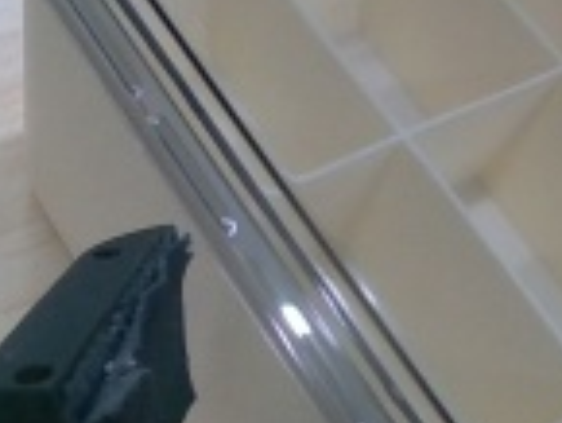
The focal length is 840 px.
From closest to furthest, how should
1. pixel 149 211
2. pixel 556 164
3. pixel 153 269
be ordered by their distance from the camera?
pixel 153 269
pixel 149 211
pixel 556 164

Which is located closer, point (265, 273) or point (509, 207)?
point (265, 273)

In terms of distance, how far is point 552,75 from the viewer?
0.19 meters

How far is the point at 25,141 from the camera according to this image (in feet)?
0.66

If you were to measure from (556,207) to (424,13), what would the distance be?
2.49 inches

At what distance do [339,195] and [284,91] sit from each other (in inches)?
1.39

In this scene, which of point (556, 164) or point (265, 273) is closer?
point (265, 273)

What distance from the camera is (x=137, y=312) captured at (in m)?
0.09

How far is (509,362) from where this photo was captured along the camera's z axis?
6.53 inches

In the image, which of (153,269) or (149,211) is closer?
(153,269)

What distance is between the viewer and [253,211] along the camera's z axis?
0.11 metres

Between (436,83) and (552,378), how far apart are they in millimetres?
101

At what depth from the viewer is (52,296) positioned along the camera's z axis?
3.35 inches

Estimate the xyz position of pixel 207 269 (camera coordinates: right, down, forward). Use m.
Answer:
(-0.011, 0.009, 0.128)

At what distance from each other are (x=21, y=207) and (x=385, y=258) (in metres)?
0.08

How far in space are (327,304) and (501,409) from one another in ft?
0.26

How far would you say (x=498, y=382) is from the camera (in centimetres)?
16.9

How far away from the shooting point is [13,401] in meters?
0.07

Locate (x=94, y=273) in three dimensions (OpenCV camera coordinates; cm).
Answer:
(-1.9, 0.7, 9.0)

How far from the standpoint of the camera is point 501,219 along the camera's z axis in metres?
0.23

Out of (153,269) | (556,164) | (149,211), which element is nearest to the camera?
(153,269)

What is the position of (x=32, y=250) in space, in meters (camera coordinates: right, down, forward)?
(-0.053, 0.009, 0.188)
